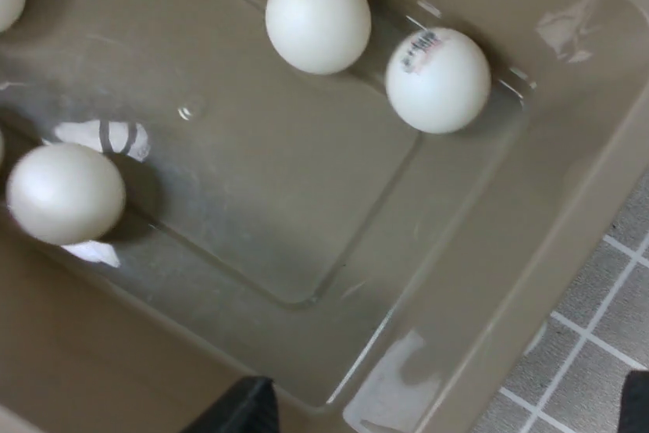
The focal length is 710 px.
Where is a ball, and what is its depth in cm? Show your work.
Location: (319, 21)
Edge pixels: (265, 19), (370, 19)
Size in the image = 370 - 265 = 105 px
Actual size ≈ 4.0 cm
Distance from the camera = focal length × actual size / size in the image = 710 × 4.0 / 105 = 27.0 cm
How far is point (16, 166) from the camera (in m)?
0.30
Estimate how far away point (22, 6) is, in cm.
28.8
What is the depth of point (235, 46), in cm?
29.8
